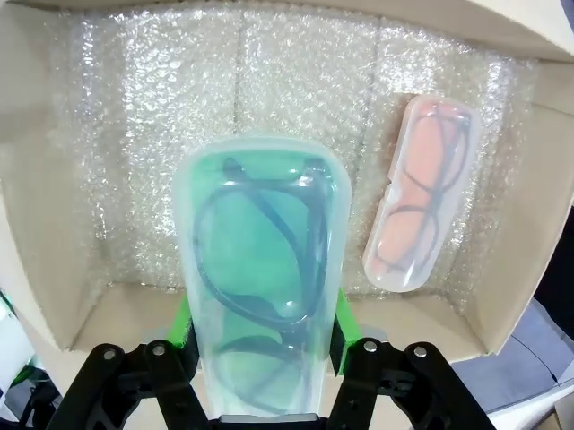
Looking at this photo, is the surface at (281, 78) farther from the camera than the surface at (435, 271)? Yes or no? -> No.
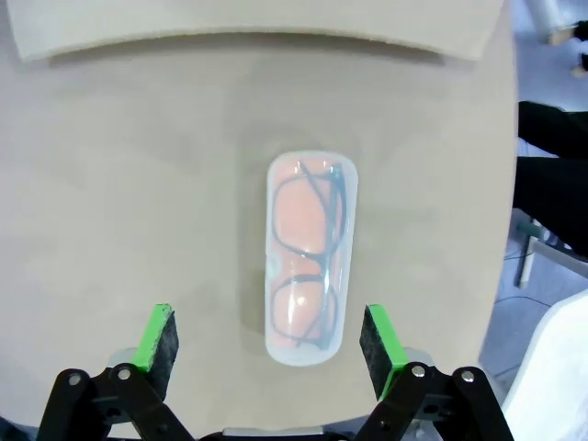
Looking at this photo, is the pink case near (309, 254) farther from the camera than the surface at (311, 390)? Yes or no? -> No.
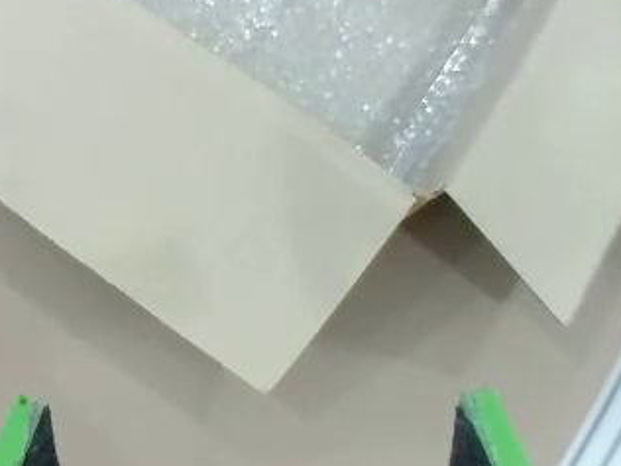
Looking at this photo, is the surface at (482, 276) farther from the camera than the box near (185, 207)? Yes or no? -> Yes.
